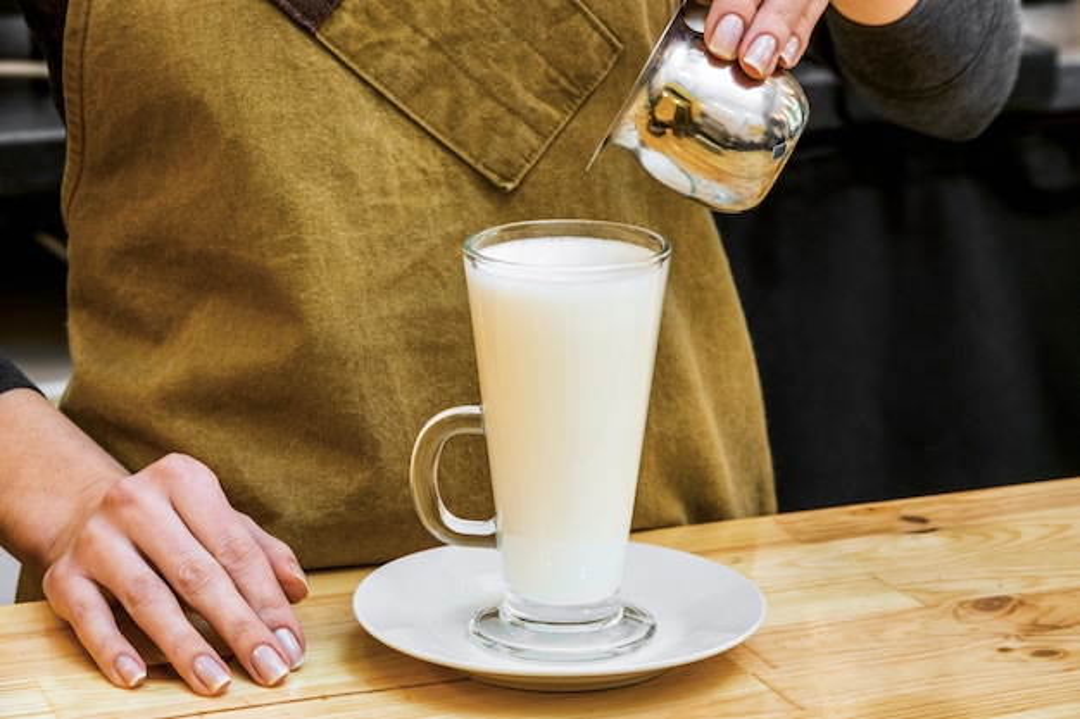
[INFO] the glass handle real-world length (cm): 5.0
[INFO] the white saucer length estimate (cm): 15.6
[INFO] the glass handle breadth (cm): 3.4
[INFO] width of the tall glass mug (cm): 7.9
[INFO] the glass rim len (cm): 7.6
